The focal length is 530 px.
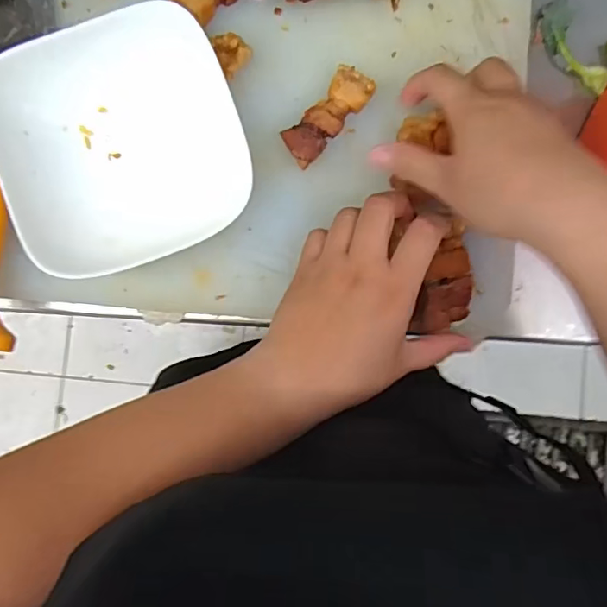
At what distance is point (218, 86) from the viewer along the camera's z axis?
31.5 centimetres

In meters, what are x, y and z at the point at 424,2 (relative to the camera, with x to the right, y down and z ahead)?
(0.085, -0.212, 0.365)

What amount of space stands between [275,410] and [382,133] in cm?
20.7

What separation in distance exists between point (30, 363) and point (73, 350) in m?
0.100

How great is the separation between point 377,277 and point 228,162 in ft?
0.381

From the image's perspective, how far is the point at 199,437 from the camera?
0.263 metres

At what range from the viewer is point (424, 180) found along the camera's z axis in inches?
11.87

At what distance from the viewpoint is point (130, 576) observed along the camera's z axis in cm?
16.5

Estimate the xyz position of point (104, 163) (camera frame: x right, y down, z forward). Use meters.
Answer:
(-0.134, -0.094, 0.347)

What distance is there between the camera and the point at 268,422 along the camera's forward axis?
27.8 centimetres

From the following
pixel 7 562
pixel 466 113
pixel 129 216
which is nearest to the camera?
pixel 7 562

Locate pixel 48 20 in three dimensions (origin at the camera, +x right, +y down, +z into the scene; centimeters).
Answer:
(-17.5, -19.4, 34.7)

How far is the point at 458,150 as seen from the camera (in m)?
0.284

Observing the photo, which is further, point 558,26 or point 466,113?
point 558,26

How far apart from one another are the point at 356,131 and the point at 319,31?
0.076 meters

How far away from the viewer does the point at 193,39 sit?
310 millimetres

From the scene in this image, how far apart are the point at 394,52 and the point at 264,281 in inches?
7.18

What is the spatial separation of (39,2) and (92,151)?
11.0 cm

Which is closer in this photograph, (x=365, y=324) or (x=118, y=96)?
(x=365, y=324)

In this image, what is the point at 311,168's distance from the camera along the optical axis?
36.2 centimetres

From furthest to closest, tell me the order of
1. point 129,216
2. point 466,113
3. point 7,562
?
point 129,216, point 466,113, point 7,562

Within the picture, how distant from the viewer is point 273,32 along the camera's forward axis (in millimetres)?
358
